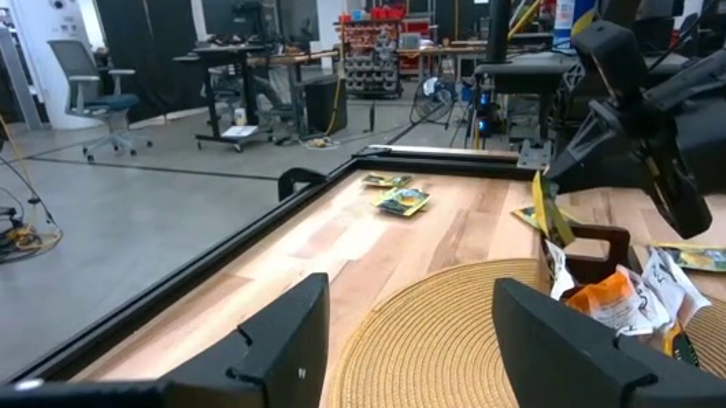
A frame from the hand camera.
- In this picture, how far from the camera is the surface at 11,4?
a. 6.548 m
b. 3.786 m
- b. 3.786 m
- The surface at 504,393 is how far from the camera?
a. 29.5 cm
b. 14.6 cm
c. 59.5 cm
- a. 29.5 cm
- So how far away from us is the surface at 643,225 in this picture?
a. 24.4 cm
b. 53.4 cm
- b. 53.4 cm
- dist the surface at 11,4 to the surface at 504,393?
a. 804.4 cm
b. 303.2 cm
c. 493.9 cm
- c. 493.9 cm
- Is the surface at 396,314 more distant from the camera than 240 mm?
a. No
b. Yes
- b. Yes
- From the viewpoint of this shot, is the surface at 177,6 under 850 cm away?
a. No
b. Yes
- b. Yes
